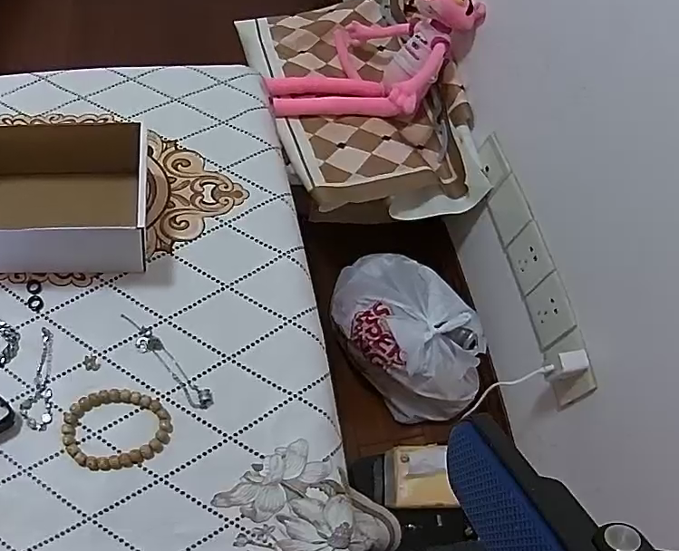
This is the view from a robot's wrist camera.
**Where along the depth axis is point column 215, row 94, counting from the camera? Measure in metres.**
0.608

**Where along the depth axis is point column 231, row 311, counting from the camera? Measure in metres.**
0.478

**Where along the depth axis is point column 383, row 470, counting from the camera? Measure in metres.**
0.855

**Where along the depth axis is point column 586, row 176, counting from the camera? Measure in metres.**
0.712

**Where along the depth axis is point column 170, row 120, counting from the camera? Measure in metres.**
0.571

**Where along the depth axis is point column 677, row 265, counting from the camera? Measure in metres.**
0.576

